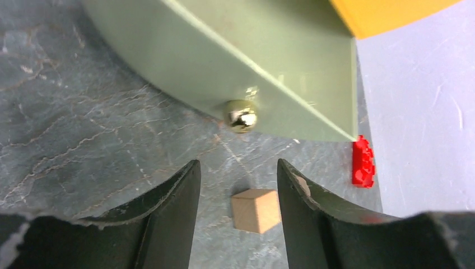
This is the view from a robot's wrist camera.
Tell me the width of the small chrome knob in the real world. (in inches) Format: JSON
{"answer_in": 0.8}
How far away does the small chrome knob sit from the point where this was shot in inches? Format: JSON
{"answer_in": 5.8}
